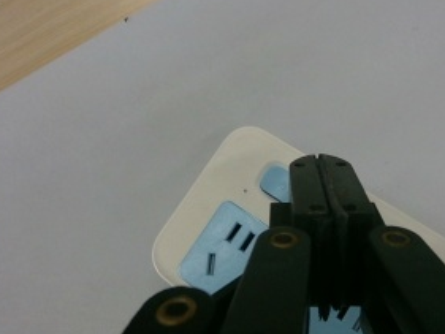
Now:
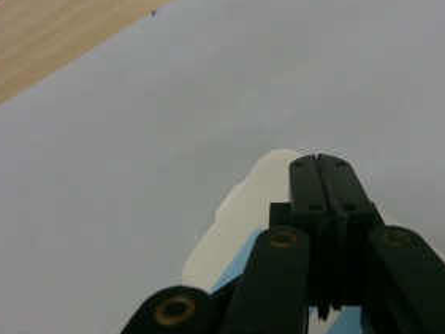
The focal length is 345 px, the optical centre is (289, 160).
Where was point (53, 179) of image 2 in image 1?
[23, 179]
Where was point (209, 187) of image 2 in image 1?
[181, 176]
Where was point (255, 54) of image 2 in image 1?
[223, 52]
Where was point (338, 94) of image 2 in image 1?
[300, 84]
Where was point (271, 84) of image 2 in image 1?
[238, 78]
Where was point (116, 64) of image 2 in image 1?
[89, 67]
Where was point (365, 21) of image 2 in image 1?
[322, 19]
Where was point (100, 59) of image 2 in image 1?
[73, 63]
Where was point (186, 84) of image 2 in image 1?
[157, 82]
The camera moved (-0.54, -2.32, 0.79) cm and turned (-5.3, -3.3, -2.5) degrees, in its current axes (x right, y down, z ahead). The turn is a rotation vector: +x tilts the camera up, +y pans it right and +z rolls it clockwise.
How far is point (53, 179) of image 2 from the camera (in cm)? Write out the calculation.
Same point in image 1: (23, 179)
Lens distortion: small
Corrected for the turn = (23, 179) rotated by (5.3, 3.3, 2.5) degrees = (53, 136)
Shift in y = 136 − 179 = -43 px
Pixels from centre = 136 − 160 = -24 px
Depth = (focal length × move down − pixels from centre × move ahead) ÷ shift = (345 × (-2.32) − (-24) × 0.79) ÷ (-43) = (-800.4 − (-18.96)) ÷ (-43) = -781.44 ÷ (-43) = 18.2 cm
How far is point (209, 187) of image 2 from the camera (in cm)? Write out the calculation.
Same point in image 1: (181, 176)
Lens distortion: small
Corrected for the turn = (181, 176) rotated by (5.3, 3.3, 2.5) degrees = (203, 140)
Shift in y = 140 − 187 = -47 px
Pixels from centre = 140 − 160 = -20 px
Depth = (focal length × move down − pixels from centre × move ahead) ÷ shift = (345 × (-2.32) − (-20) × 0.79) ÷ (-47) = (-800.4 − (-15.8)) ÷ (-47) = -784.6 ÷ (-47) = 16.7 cm
